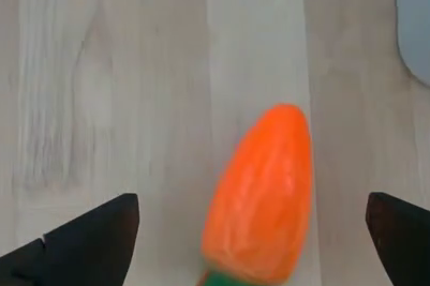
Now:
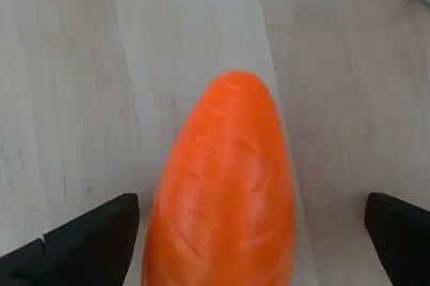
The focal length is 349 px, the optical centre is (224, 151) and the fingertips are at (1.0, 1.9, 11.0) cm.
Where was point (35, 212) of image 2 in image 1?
[127, 179]
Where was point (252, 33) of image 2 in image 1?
[299, 80]
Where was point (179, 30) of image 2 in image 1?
[250, 71]
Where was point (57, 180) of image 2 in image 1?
[146, 158]
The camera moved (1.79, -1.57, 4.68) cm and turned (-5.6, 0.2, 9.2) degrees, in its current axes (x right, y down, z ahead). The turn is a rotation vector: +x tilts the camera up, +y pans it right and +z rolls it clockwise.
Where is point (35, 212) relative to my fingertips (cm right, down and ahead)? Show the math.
Match in image 1: (127, 179)
Lens distortion: small
Without the rotation = (127, 179) rotated by (5.6, -0.2, -9.2) degrees = (129, 160)
Shift in x = 129 - 35 = 94 px
Pixels from centre = 129 - 224 = -95 px
Depth = (focal length * move right - pixels from centre * move ahead) / shift = (349 * 1.79 - (-95) * 4.68) / 94 = (624.71 - (-444.6)) / 94 = 1069.31 / 94 = 11.4 cm
Right of the camera = (x - centre x) * depth / focal length = (35 - 224) * 11.4 / 349 = -6.2 cm
Down from the camera = (y - centre y) * depth / focal length = (212 - 151) * 11.4 / 349 = 2.0 cm
From the fingertips = (right, down, depth) - fingertips = (-6.2, 2.0, 11.4) - (1.0, 1.9, 11.0) = (-7.2, 0.1, 0.4) cm
If I closed now, would that point be between the fingertips? no
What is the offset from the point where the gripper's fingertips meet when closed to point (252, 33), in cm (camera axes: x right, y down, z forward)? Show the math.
Match in image 1: (299, 80)
Lens distortion: small
Without the rotation = (299, 80) rotated by (5.6, -0.2, -9.2) degrees = (284, 32)
Shift in x = 284 - 252 = 32 px
Pixels from centre = 284 - 224 = 60 px
Depth = (focal length * move right - pixels from centre * move ahead) / shift = (349 * 1.79 - 60 * 4.68) / 32 = (624.71 - 280.8) / 32 = 343.91 / 32 = 10.7 cm
Right of the camera = (x - centre x) * depth / focal length = (252 - 224) * 10.7 / 349 = 0.9 cm
Down from the camera = (y - centre y) * depth / focal length = (33 - 151) * 10.7 / 349 = -3.6 cm
From the fingertips = (right, down, depth) - fingertips = (0.9, -3.6, 10.7) - (1.0, 1.9, 11.0) = (-0.1, -5.5, -0.3) cm
If I closed now, would that point be between the fingertips? no
